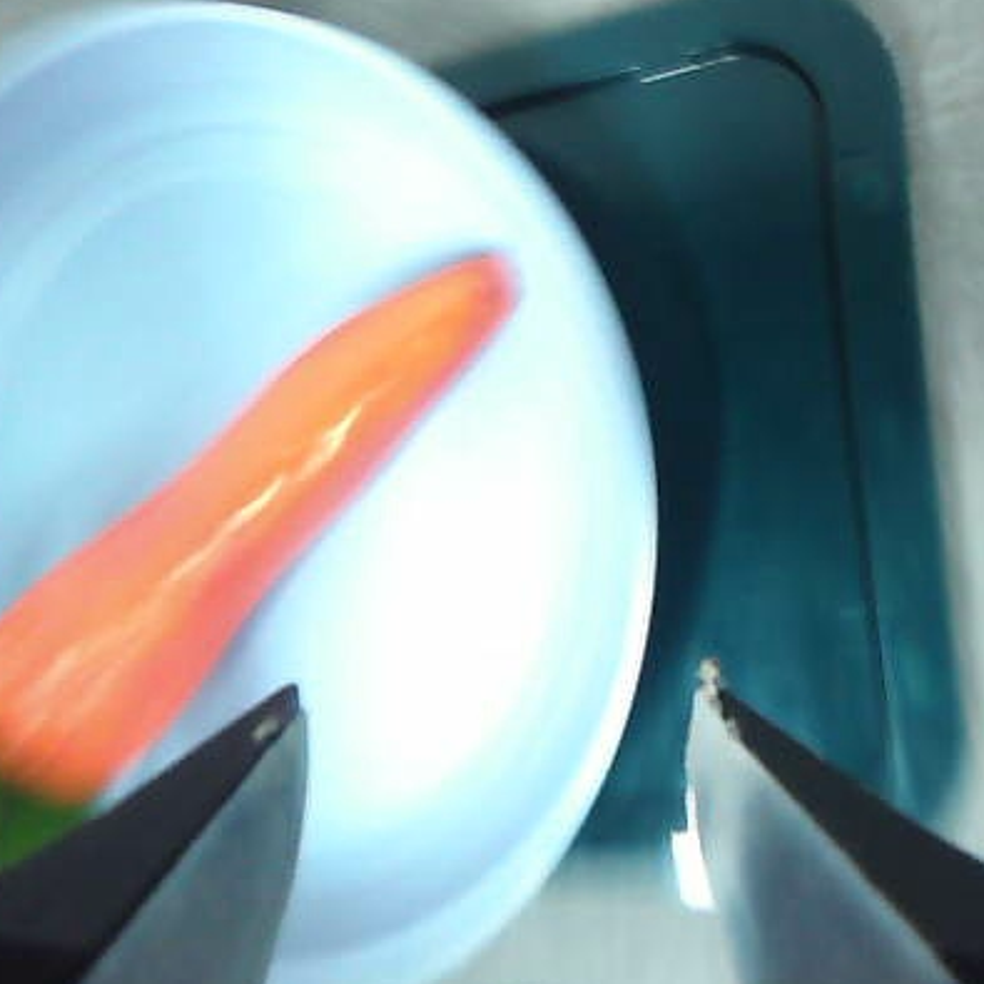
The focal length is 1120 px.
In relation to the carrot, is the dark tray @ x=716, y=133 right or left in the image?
right
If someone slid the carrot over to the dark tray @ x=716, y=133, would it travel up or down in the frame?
up
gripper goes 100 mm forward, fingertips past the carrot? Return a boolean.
true
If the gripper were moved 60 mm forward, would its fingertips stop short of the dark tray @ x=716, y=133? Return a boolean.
true
